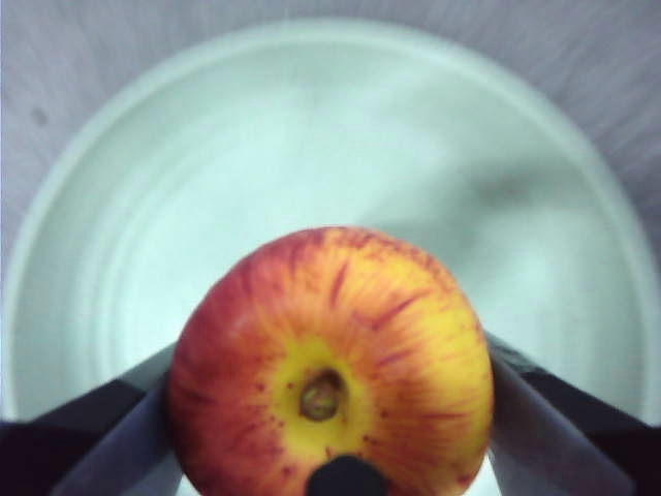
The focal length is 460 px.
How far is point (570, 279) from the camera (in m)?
0.167
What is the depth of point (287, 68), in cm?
18.5
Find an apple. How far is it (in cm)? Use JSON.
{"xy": [331, 362], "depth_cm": 8.8}
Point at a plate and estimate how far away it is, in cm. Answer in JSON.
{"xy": [310, 134], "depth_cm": 18.1}
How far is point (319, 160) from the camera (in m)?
0.180
